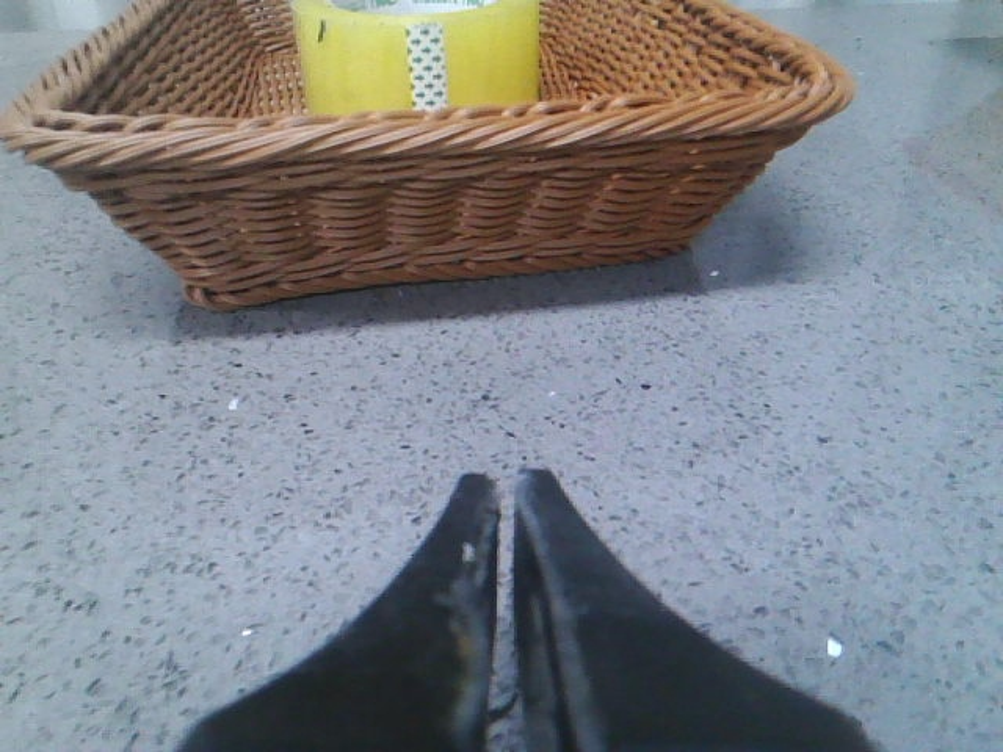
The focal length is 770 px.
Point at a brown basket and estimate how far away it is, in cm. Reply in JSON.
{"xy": [469, 188], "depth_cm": 21.5}
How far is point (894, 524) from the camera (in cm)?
17.6
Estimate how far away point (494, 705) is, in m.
0.143
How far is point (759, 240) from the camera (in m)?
0.287
